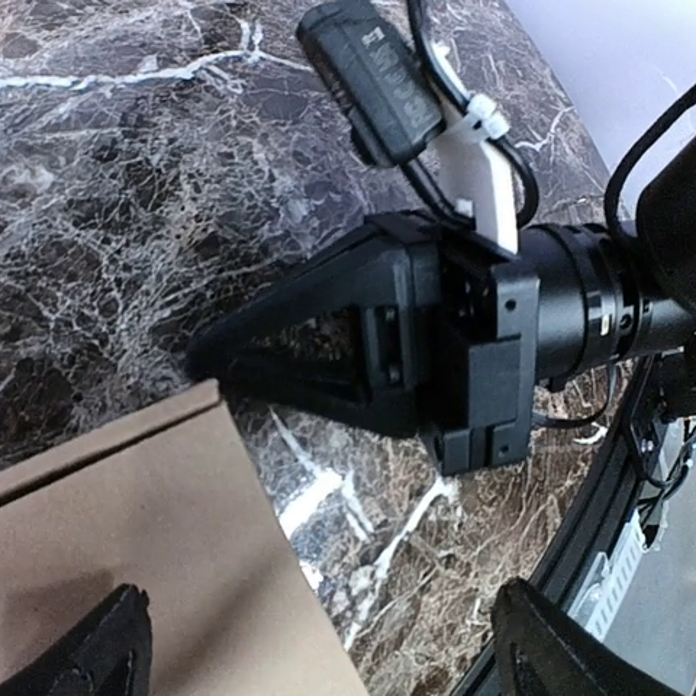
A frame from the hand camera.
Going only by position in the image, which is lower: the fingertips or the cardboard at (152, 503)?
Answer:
The fingertips
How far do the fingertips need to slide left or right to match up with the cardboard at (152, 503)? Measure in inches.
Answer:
Left: 1.6 inches
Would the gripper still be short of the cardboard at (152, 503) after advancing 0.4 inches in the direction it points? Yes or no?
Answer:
Yes
